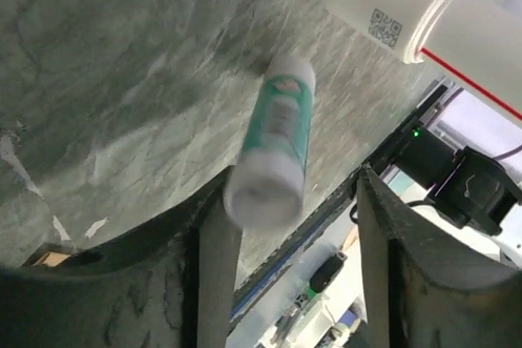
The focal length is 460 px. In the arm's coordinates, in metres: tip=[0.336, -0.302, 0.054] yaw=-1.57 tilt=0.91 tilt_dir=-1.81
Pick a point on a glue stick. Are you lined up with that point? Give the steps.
Glue stick: at (267, 178)
Spot straight below the gripper: (209, 104)
Offset right in the image ≈ -0.013 m, ignoring height (the point only appears right of the landing spot because of the viewpoint)
Offset up in the image ≈ 0.025 m, ignoring height (the point only appears below the landing spot because of the viewpoint)
Image right, in the arm's axes = (cos(yaw), sin(yaw)) = (cos(-1.57), sin(-1.57)) = (0.001, -1.000)
Image up, in the arm's axes = (-sin(yaw), cos(yaw)) = (1.000, 0.001)
Move = offset right * image right + offset up * image up = -0.013 * (0.001, -1.000) + 0.025 * (1.000, 0.001) = (0.025, 0.013) m
Goal = tip + move = (0.336, -0.302) + (0.025, 0.013) = (0.361, -0.289) m
Length of the move = sqrt(0.025^2 + 0.013^2) = 0.028 m
Lined up (within 0.02 m)? 0.028 >= 0.02, so no
